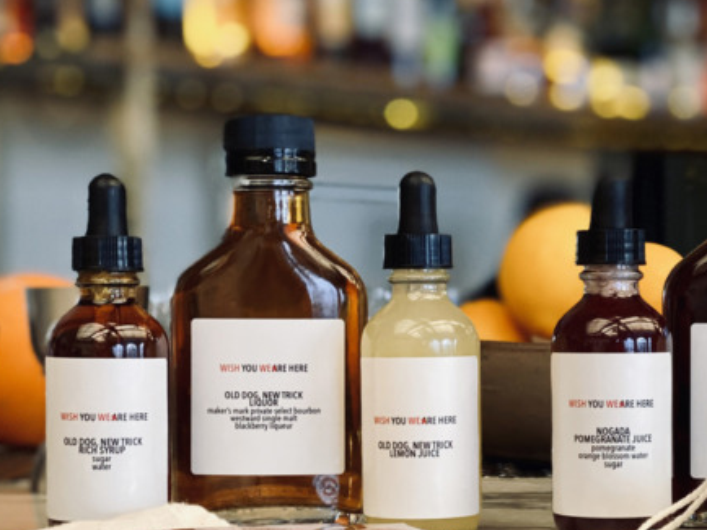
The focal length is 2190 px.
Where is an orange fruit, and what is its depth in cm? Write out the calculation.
Position in the image: (12, 361)
Edges: (8, 274), (13, 446)
Size in the image = sqrt((13 - 8)^2 + (446 - 274)^2) = 172 px
True size ≈ 7.6 cm
Distance from the camera = focal length * true size / size in the image = 2190 * 7.6 / 172 = 96.8 cm
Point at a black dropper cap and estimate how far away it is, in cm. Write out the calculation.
Position in the image: (108, 232)
Edges: (106, 173), (108, 271)
Size in the image = sqrt((108 - 106)^2 + (271 - 173)^2) = 98 px
True size ≈ 3.3 cm
Distance from the camera = focal length * true size / size in the image = 2190 * 3.3 / 98 = 73.7 cm
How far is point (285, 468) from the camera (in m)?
0.74
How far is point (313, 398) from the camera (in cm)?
73.7
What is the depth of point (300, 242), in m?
0.75
